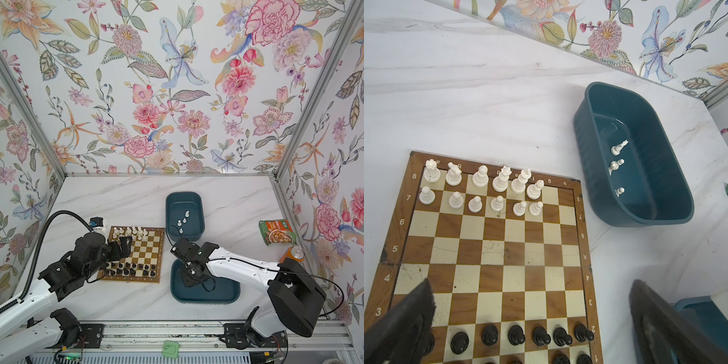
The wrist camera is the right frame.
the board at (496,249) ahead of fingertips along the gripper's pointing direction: 116 millimeters
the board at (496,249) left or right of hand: left
